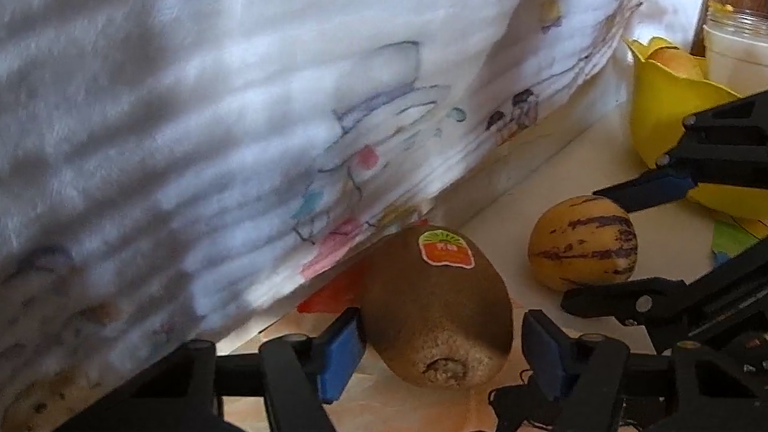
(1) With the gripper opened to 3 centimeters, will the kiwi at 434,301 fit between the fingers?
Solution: no
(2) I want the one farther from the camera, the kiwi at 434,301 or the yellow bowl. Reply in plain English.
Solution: From the camera's viewpoint, the farther of the kiwi at 434,301 and the yellow bowl is the yellow bowl.
